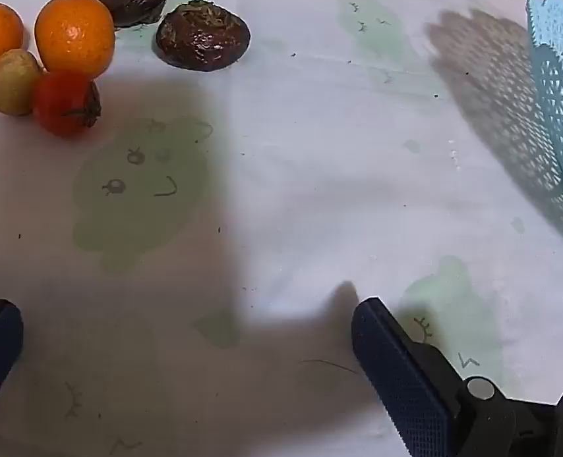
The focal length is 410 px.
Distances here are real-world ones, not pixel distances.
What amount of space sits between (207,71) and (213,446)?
0.146 metres

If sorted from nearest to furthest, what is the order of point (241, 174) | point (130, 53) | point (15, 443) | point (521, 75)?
point (15, 443) < point (241, 174) < point (130, 53) < point (521, 75)

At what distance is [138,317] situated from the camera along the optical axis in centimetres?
11.1

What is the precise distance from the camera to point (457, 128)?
7.00 inches

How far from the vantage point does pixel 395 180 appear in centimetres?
15.4

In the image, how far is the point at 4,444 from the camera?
83mm

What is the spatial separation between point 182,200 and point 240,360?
0.185ft

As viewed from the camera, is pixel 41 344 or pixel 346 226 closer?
pixel 41 344

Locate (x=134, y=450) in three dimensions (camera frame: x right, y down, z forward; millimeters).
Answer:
(-36, 61, 93)

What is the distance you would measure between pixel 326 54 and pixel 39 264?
0.160m

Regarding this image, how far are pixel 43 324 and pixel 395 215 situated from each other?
123 mm

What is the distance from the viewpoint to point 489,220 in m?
0.153

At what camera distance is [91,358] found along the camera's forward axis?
102 mm

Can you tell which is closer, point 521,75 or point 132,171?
point 132,171

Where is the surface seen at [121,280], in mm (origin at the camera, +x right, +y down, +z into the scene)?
(-47, 16, 115)

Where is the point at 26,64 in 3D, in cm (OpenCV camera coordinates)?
(-9.7, -6.4, 12.5)

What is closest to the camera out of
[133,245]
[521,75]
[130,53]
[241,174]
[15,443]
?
[15,443]

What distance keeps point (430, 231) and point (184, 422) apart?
105mm

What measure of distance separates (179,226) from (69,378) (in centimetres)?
5.9

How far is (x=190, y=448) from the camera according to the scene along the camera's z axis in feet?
0.316

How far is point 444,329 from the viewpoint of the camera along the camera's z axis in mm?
127

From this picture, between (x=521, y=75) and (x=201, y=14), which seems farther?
(x=521, y=75)

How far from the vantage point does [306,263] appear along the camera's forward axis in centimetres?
12.9
